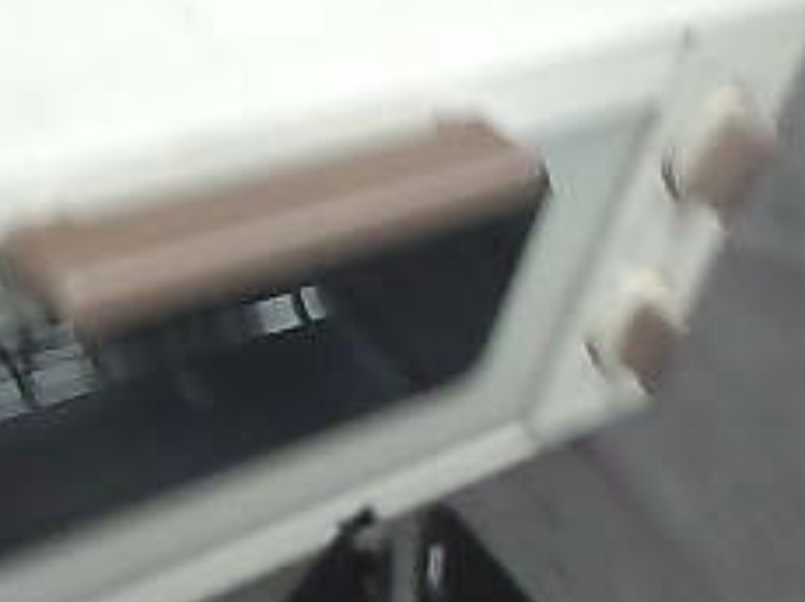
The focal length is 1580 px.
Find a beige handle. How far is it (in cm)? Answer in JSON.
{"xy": [113, 271], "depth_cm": 32.3}
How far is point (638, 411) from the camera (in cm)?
63.0
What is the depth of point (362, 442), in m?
0.492
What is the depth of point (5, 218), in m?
0.327
